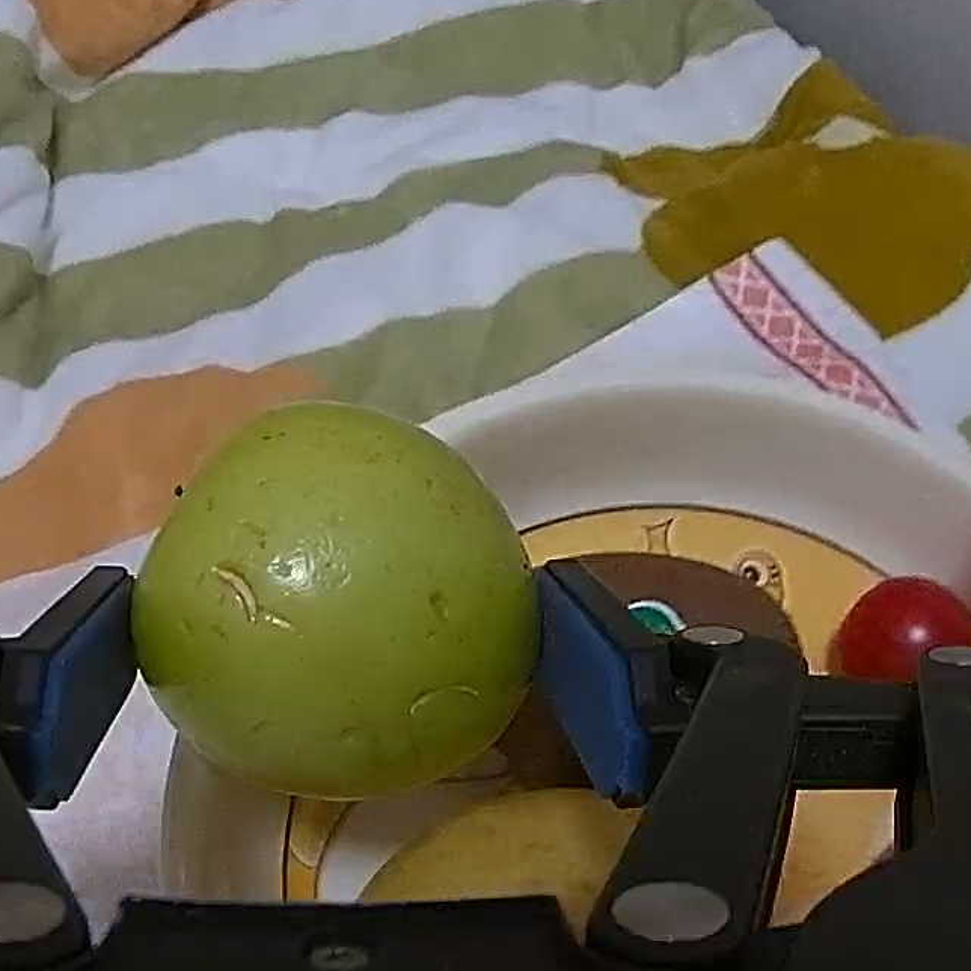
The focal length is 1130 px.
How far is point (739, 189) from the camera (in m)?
0.50
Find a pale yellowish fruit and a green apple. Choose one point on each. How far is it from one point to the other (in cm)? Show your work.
Pale yellowish fruit: pixel (496, 852), depth ≈ 14.4 cm
Green apple: pixel (336, 597), depth ≈ 12.7 cm
Offset in the image plane ≈ 4.7 cm
Depth offset = 14.4 − 12.7 = 1.7 cm
Straight-line distance = √(offset in the image plane² + depth offset²) = √(4.7² + 1.7²) = 5.0 cm
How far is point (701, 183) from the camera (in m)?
0.54
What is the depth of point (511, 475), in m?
0.23
